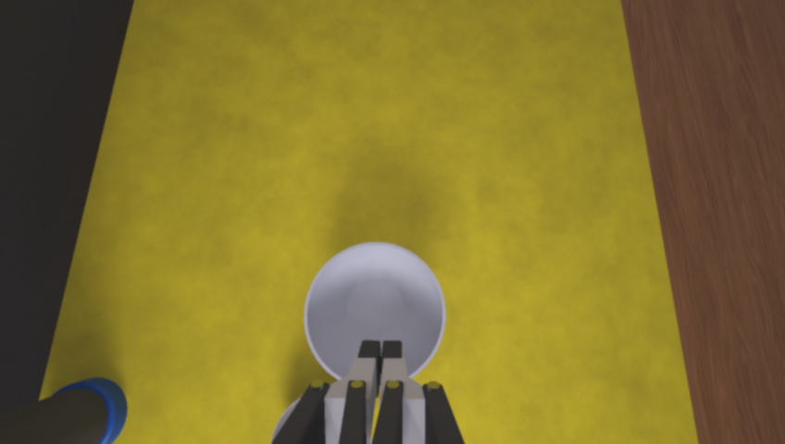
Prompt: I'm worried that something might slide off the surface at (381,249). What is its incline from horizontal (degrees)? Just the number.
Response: 74

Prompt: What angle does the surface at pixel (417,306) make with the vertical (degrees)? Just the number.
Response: 37

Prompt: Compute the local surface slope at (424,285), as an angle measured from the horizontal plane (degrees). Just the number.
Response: 64

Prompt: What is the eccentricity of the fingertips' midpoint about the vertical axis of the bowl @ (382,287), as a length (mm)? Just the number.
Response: 5

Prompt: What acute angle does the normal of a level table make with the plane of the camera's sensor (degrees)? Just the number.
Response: 78

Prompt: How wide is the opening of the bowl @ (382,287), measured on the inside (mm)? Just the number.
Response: 155

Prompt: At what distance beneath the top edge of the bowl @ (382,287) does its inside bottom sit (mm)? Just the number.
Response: 71

